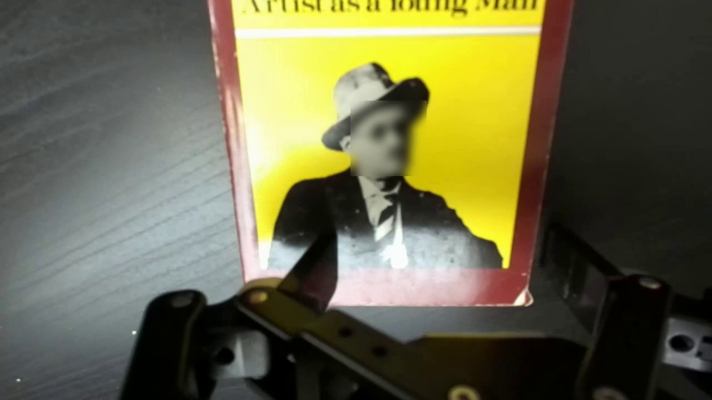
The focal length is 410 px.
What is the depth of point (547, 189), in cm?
15.3
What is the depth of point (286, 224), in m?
0.147
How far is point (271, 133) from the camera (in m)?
0.137
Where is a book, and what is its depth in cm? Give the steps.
Pixel: (389, 95)
Opposite edges: (228, 152), (548, 152)
Span in the image = 548 - 228 = 320 px
Real span ~ 10.9 cm
Depth = focal length * real span / span in the image = 410 * 10.9 / 320 = 14.0 cm
